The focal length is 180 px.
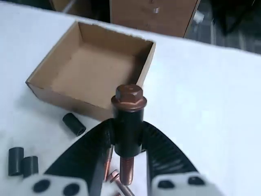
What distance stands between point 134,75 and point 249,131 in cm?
21.3

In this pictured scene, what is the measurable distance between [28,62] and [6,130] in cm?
13.5

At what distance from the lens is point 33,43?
37.2cm

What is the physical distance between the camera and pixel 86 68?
0.34 m

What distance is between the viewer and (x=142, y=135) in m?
0.13

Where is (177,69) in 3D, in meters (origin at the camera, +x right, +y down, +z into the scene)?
(0.084, -0.055, 0.358)

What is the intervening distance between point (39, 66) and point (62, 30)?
15.7cm

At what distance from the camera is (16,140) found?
26.6 centimetres

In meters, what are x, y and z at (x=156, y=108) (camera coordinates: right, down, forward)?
(0.038, 0.017, 0.309)

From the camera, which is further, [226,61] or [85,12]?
[85,12]

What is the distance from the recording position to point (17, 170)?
0.23 meters

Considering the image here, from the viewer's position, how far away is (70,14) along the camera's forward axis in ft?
3.95

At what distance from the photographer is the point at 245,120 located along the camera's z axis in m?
0.31

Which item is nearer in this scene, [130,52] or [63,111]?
[63,111]

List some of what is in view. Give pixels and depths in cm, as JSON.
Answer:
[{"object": "copper bolt", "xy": [129, 98], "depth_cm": 11.4}, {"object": "open cardboard box", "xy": [45, 71], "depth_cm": 29.6}, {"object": "black sleeve", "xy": [127, 127], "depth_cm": 12.0}]

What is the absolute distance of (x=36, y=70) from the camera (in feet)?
0.90

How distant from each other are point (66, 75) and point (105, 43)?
0.10 metres

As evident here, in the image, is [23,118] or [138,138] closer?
[138,138]
